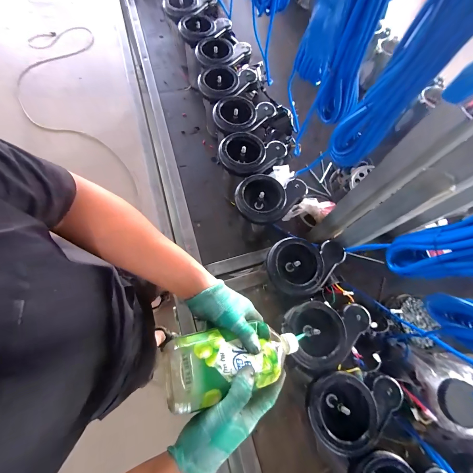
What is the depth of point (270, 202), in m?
0.520
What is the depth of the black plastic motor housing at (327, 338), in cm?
45.2
